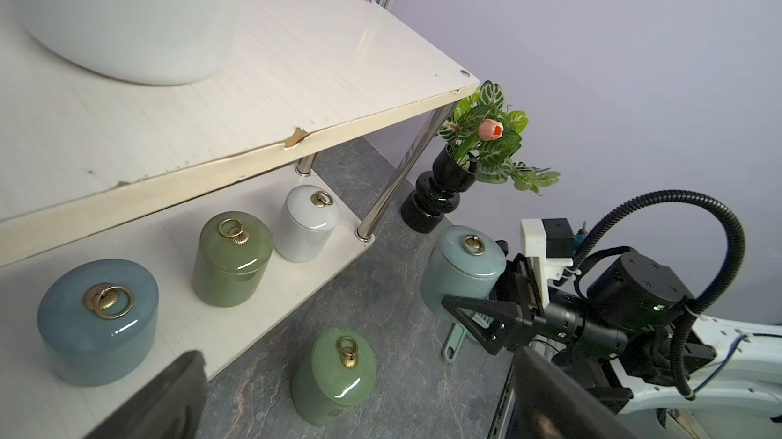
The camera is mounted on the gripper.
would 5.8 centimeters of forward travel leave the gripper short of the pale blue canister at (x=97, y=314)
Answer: yes
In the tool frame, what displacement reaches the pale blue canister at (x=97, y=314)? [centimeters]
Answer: 19.0 centimeters to the left; 9.6 centimeters down; 10.7 centimeters forward
